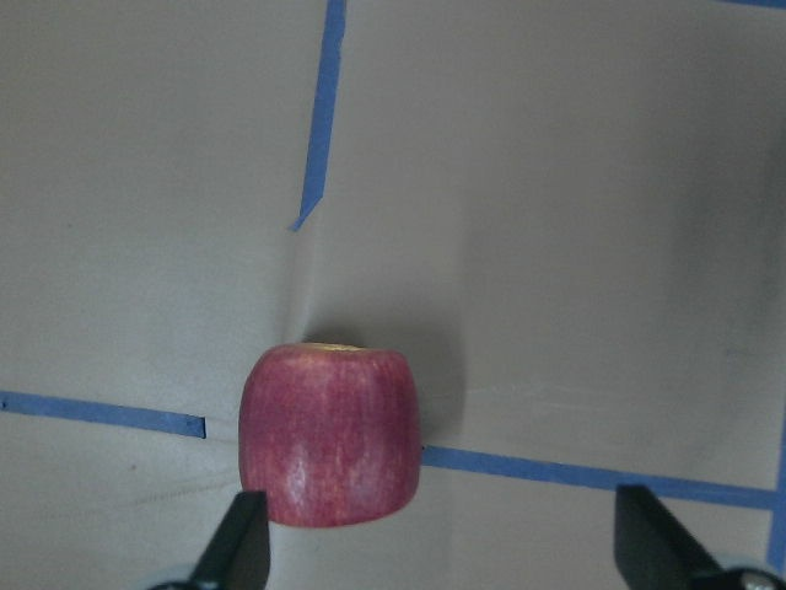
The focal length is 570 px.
the apple at [328, 411] L/R ... Left.
axial distance tip to the apple at [328, 411] ... 57 millimeters.
